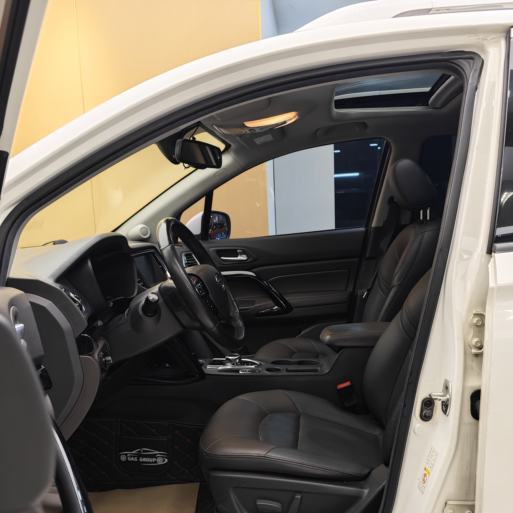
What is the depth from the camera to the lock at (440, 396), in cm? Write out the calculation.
Edges: (428, 393), (447, 415)
Real size across the view ≈ 5.4 cm
Size in the image = √((447 - 428)² + (415 - 393)²) = 29 px
Focal length ≈ 590 px
Depth = focal length · real size / size in the image = 590 · 5.4 / 29 = 109.9 cm
